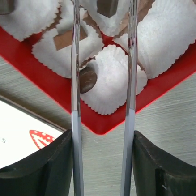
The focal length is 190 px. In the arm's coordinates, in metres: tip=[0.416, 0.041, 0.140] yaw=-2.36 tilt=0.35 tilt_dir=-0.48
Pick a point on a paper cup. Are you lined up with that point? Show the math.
Paper cup: at (112, 91)
Going straight down, the gripper lands at: (113, 75)
Gap right in the picture ≈ -0.003 m
Gap up in the picture ≈ -0.025 m
Picture right, in the arm's axes = (cos(yaw), sin(yaw)) = (cos(-2.36), sin(-2.36)) = (-0.710, -0.704)
Picture up, in the arm's axes = (-sin(yaw), cos(yaw)) = (0.704, -0.710)
Move = gap right × picture right + gap up × picture up = -0.003 × (-0.710, -0.704) + (-0.025) × (0.704, -0.710) = (-0.015, 0.020) m
New position = tip + move = (0.416, 0.041) + (-0.015, 0.020) = (0.401, 0.061) m
Length of the move = √((-0.015)² + 0.020²) = 0.025 m
Lined up (within 0.02 m)? 0.025 ≥ 0.02, so no
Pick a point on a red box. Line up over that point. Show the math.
Red box: at (97, 124)
Going straight down, the gripper lands at: (113, 75)
Gap right in the picture ≈ -0.017 m
Gap up in the picture ≈ -0.052 m
Picture right, in the arm's axes = (cos(yaw), sin(yaw)) = (cos(-2.36), sin(-2.36)) = (-0.710, -0.704)
Picture up, in the arm's axes = (-sin(yaw), cos(yaw)) = (0.704, -0.710)
Move = gap right × picture right + gap up × picture up = -0.017 × (-0.710, -0.704) + (-0.052) × (0.704, -0.710) = (-0.025, 0.049) m
New position = tip + move = (0.416, 0.041) + (-0.025, 0.049) = (0.391, 0.090) m
Length of the move = √((-0.025)² + 0.049²) = 0.055 m
Already lined up (within 0.02 m)? 0.055 ≥ 0.02, so no
